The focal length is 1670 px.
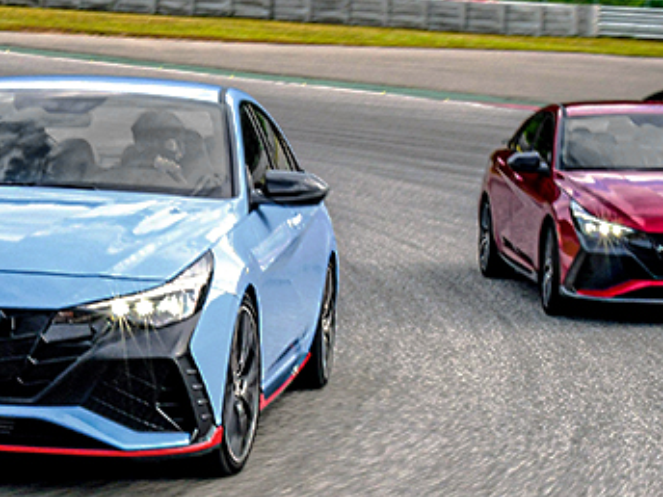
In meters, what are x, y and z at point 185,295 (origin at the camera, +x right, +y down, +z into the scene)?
(-0.49, 0.16, 5.60)

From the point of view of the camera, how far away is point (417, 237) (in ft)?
49.4

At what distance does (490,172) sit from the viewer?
1359 centimetres

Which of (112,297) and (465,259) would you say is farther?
(465,259)

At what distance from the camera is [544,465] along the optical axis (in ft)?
21.0

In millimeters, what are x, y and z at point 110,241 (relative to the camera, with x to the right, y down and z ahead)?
(-764, -23, 5783)

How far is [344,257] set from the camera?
13.5m

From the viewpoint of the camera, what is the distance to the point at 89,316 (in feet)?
17.7

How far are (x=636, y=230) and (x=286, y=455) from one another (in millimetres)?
4785

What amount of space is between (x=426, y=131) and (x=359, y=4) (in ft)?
60.1

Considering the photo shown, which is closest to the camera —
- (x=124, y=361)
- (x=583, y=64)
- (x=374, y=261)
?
(x=124, y=361)

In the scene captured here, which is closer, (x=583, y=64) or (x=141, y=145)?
(x=141, y=145)

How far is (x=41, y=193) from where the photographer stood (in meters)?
6.42

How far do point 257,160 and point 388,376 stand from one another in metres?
1.57

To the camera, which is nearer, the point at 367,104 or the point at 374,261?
the point at 374,261

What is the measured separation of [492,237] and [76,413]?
7.92 meters

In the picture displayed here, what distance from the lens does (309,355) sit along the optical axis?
26.0 ft

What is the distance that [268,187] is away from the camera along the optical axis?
687 centimetres

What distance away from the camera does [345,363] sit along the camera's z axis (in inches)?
346

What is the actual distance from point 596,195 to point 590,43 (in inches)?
1194

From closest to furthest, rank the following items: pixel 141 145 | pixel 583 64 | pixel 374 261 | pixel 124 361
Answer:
pixel 124 361 → pixel 141 145 → pixel 374 261 → pixel 583 64

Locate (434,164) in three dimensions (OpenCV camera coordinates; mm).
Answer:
(1315, -1069, 21445)

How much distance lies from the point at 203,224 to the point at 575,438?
190 centimetres
